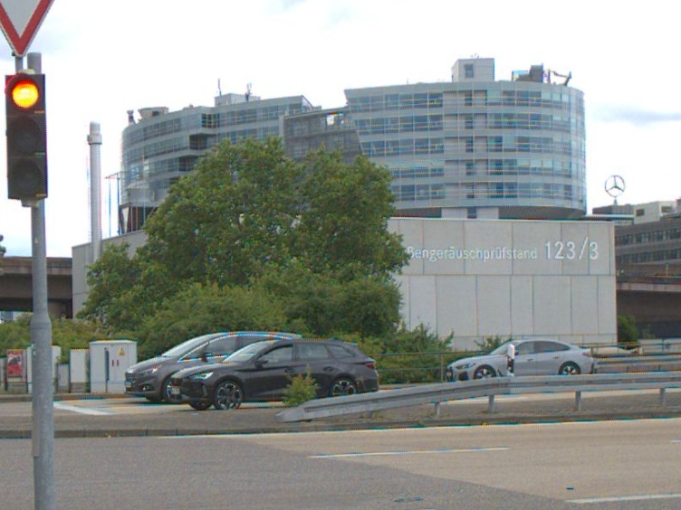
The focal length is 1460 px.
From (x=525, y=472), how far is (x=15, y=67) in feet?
28.3

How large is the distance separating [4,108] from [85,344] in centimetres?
4350

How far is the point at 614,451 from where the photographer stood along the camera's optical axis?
20.2 meters

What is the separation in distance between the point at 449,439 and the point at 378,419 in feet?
11.0

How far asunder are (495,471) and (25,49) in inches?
324

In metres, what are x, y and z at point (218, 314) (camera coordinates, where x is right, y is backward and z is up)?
(-4.31, -51.48, -2.00)

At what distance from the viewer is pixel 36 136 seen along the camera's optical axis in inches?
425

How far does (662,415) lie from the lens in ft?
91.7

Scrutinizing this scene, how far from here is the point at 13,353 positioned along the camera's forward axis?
169 ft

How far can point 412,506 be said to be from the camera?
1371cm

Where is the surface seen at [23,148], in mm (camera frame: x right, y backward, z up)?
(-2356, -10769, 755)

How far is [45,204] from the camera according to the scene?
36.0 feet

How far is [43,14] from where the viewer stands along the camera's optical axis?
11.3 metres

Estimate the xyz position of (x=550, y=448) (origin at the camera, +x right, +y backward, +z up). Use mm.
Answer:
(2910, -20585, -2571)

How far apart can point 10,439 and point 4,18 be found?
12665 millimetres

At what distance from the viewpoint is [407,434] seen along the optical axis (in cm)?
2364

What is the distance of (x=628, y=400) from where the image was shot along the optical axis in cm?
3082

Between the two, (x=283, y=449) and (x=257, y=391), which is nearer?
(x=283, y=449)

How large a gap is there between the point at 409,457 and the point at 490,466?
1.72m

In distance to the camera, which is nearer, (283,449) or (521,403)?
(283,449)
